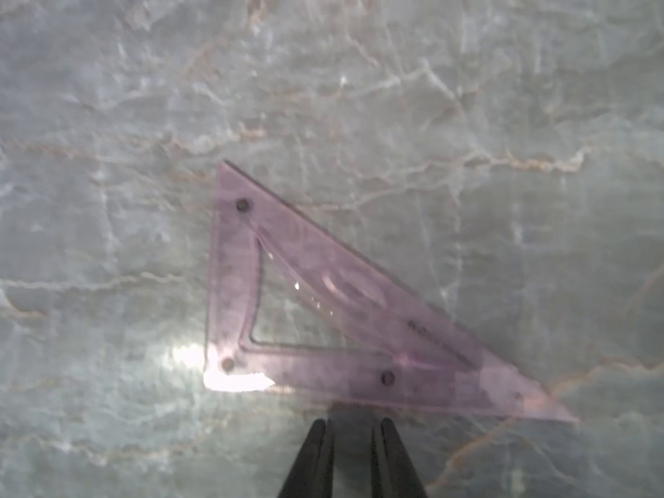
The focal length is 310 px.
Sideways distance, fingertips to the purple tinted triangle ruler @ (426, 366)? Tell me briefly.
Maybe 25 mm right.

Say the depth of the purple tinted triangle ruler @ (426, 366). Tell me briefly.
Estimated at 97 mm.

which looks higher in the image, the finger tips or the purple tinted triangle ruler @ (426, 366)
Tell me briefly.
In the image, the purple tinted triangle ruler @ (426, 366) appears higher than the finger tips.

